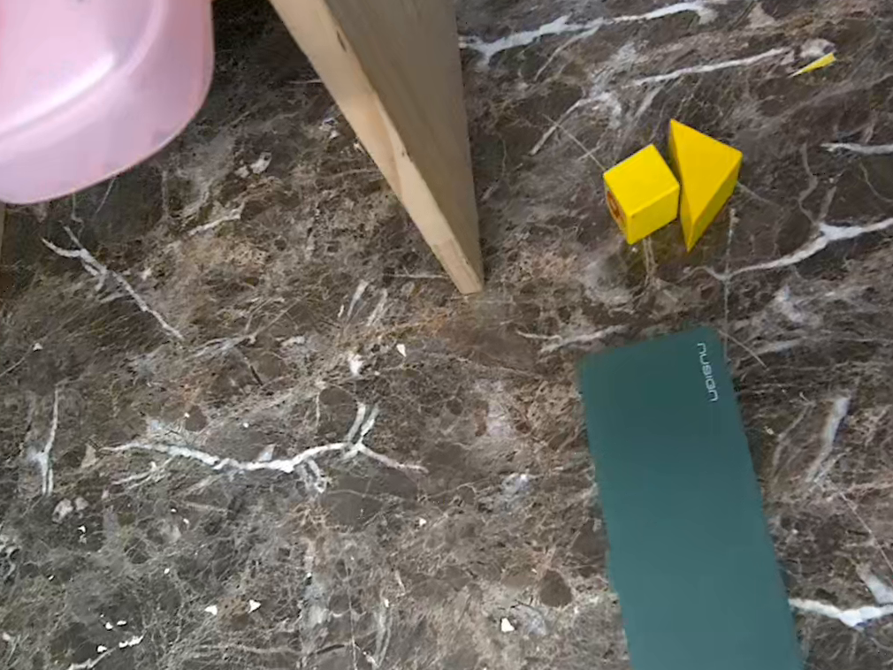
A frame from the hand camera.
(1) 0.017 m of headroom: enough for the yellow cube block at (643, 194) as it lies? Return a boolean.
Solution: false
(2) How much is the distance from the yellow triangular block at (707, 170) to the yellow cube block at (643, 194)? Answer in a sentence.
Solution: Measured point to point, the yellow triangular block at (707, 170) and the yellow cube block at (643, 194) are 0.032 m apart.
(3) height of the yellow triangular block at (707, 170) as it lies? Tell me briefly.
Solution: The yellow triangular block at (707, 170) stands 0.031 m high.
